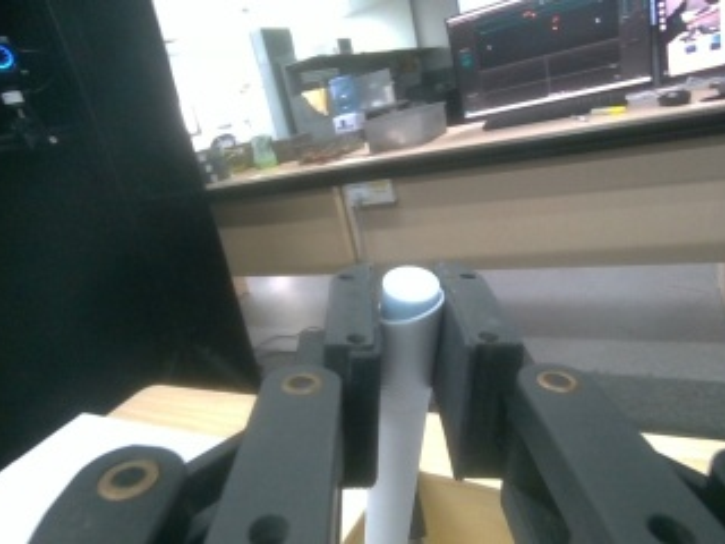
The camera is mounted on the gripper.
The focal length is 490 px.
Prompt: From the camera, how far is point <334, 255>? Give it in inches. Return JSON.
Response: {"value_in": 72.0}

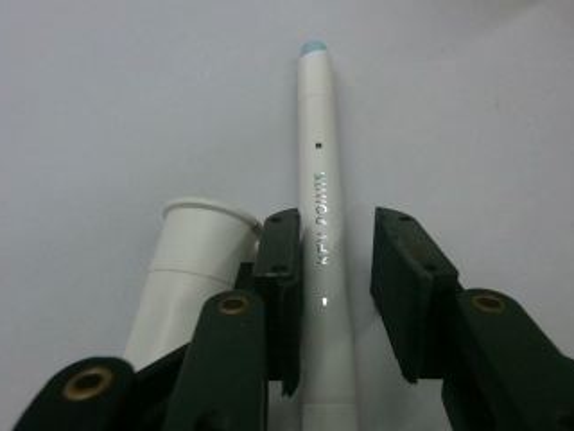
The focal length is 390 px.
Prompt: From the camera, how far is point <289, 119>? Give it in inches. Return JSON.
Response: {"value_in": 5.6}

